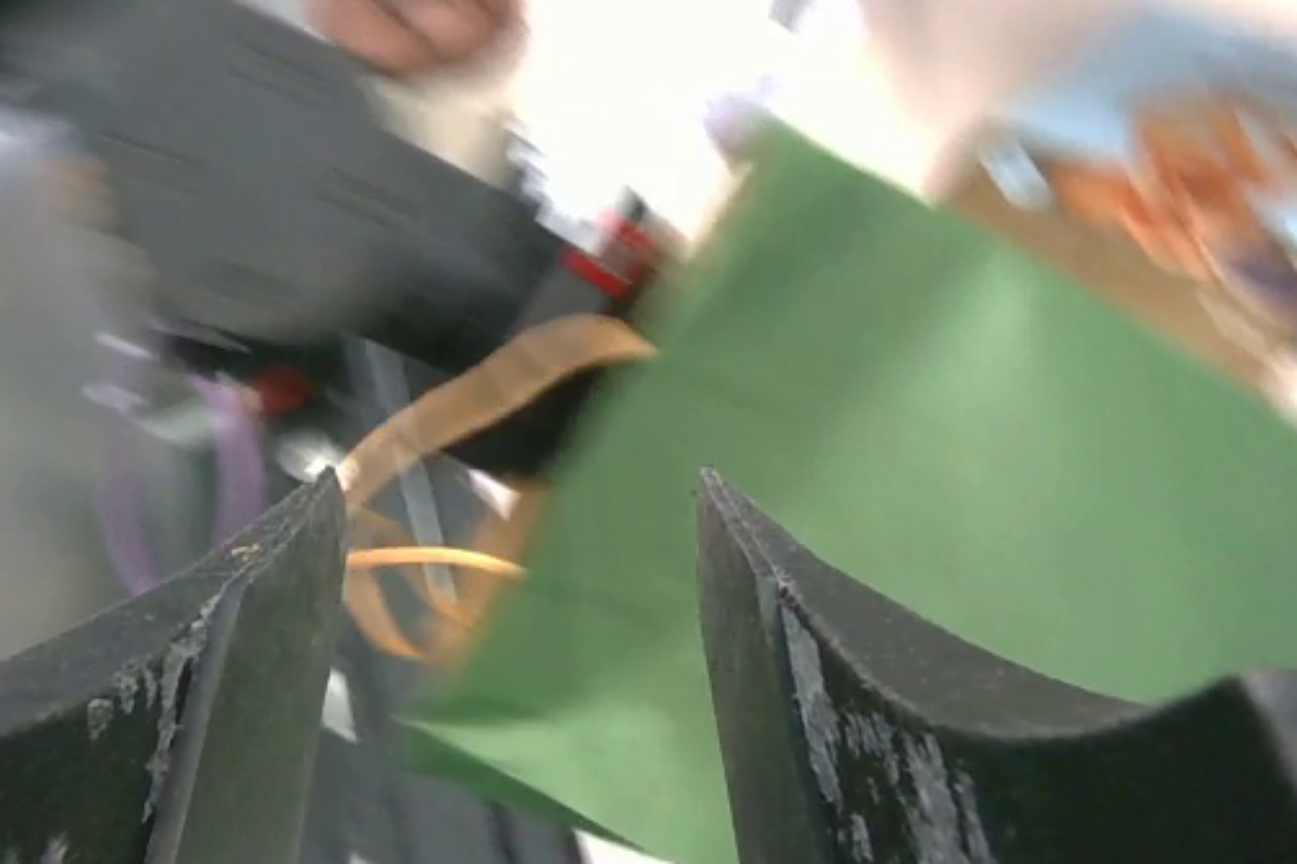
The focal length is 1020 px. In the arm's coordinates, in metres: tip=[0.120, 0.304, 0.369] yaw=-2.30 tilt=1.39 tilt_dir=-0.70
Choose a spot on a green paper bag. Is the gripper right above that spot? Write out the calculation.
Green paper bag: at (960, 429)
Spot straight below the gripper: (618, 719)
Error right in the picture ≈ 0.102 m
Error up in the picture ≈ 0.069 m
Picture right, in the arm's axes = (cos(yaw), sin(yaw)) = (cos(-2.30), sin(-2.30)) = (-0.666, -0.746)
Picture up, in the arm's axes = (-sin(yaw), cos(yaw)) = (0.746, -0.666)
Move = error right × picture right + error up × picture up = 0.102 × (-0.666, -0.746) + 0.069 × (0.746, -0.666) = (-0.016, -0.122) m
Goal = tip + move = (0.120, 0.304) + (-0.016, -0.122) = (0.104, 0.182) m
Length of the move = √((-0.016)² + (-0.122)²) = 0.123 m
Lined up (within 0.02 m)? 0.123 ≥ 0.02, so no
